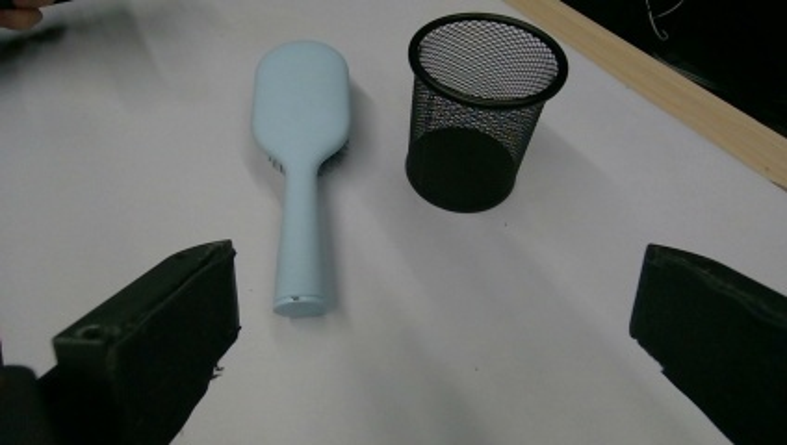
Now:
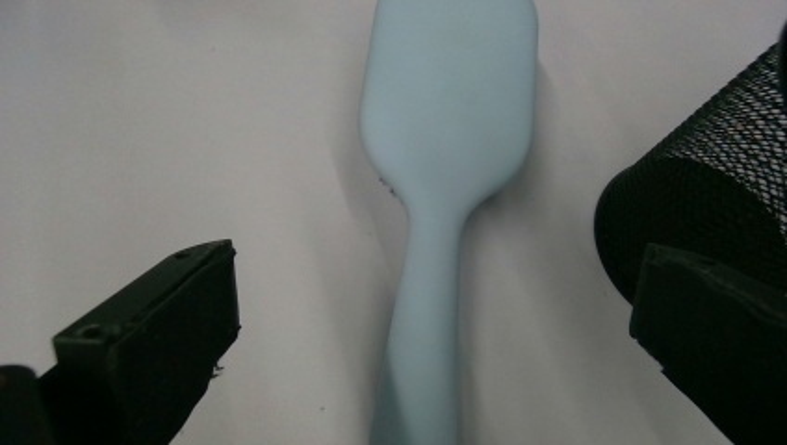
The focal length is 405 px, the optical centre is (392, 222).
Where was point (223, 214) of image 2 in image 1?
[175, 202]
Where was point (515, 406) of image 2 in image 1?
[368, 268]
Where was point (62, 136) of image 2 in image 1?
[59, 177]
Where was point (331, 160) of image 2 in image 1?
[242, 163]
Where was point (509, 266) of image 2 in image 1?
[358, 198]
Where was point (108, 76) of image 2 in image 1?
[88, 140]
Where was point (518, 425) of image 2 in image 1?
[371, 276]
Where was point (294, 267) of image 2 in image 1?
[224, 222]
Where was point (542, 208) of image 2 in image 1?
[375, 166]
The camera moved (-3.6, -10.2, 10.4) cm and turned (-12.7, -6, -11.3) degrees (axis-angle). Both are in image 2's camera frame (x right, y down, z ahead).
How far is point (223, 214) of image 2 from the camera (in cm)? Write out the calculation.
Same point in image 1: (175, 202)
Lens distortion: small
With the camera's turn undone = (175, 202) rotated by (12.7, 6, 11.3) degrees = (235, 74)
Disparity in y = 74 - 214 = -140 px
Pixels from centre = 74 - 222 = -148 px
Depth = (focal length * move down - pixels from centre * move ahead) / disparity = (405 * (-10.2) - (-148) * 10.4) / (-140) = (-4131 - (-1539.2)) / (-140) = -2591.8 / (-140) = 18.5 cm
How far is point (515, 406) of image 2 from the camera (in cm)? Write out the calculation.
Same point in image 1: (368, 268)
Lens distortion: small
With the camera's turn undone = (368, 268) rotated by (12.7, 6, 11.3) degrees = (411, 177)
Disparity in y = 177 - 406 = -229 px
Pixels from centre = 177 - 222 = -45 px
Depth = (focal length * move down - pixels from centre * move ahead) / disparity = (405 * (-10.2) - (-45) * 10.4) / (-229) = (-4131 - (-468)) / (-229) = -3663 / (-229) = 16.0 cm
